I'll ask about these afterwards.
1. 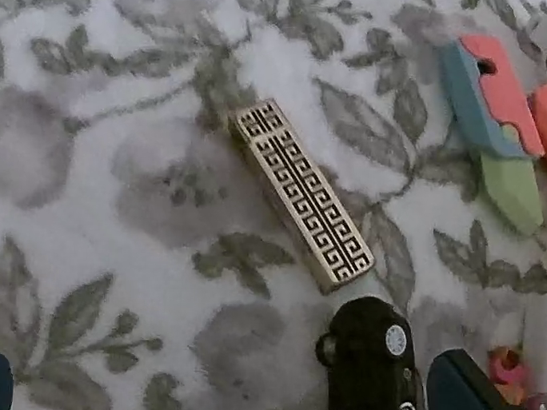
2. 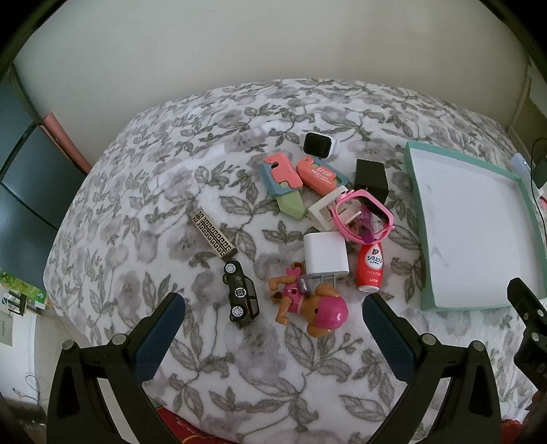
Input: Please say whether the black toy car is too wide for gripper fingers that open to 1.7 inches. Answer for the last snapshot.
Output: nope
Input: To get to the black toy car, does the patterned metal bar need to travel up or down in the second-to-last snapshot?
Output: down
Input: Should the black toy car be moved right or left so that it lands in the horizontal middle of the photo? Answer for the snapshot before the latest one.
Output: left
